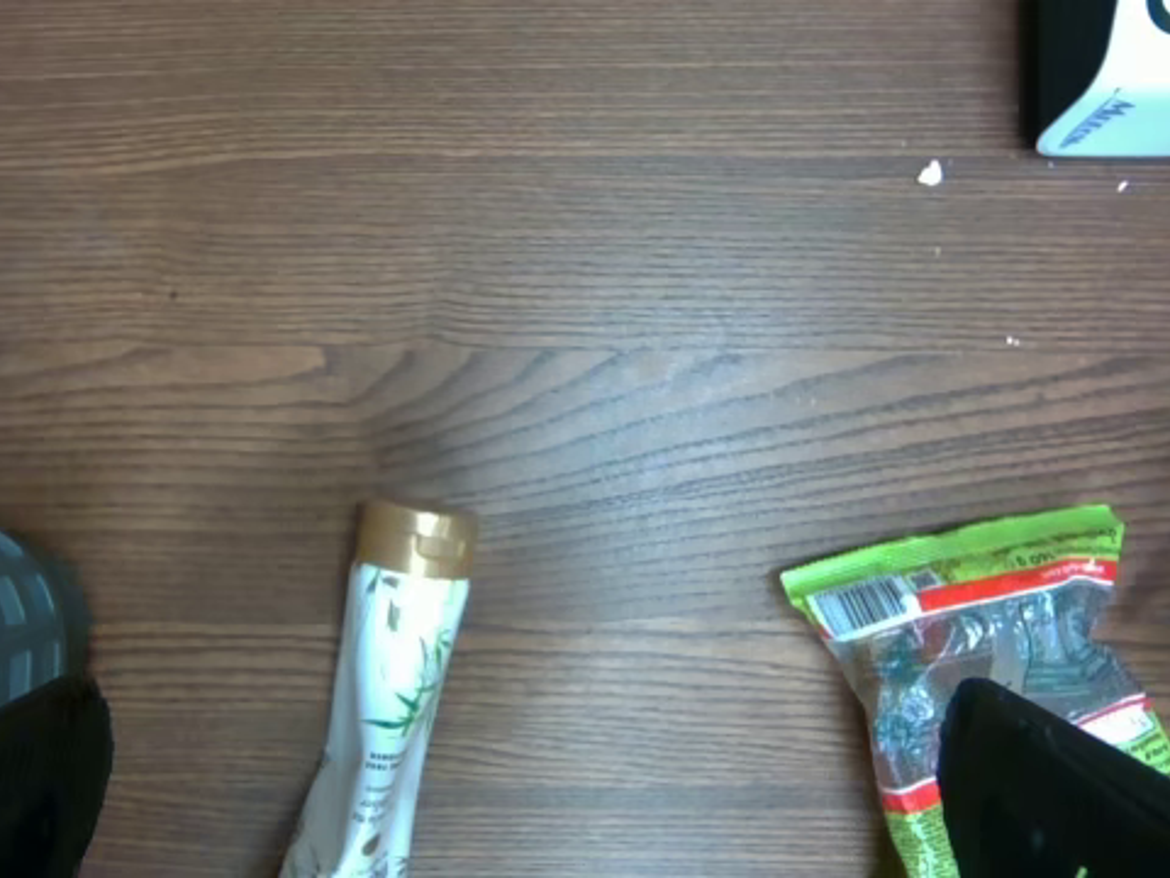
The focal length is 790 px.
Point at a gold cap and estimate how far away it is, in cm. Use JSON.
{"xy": [418, 540], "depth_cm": 30.2}
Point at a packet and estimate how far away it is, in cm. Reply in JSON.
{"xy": [976, 601], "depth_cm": 32.9}
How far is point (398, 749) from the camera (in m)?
0.298
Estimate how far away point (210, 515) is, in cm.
35.0
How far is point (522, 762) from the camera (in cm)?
34.5
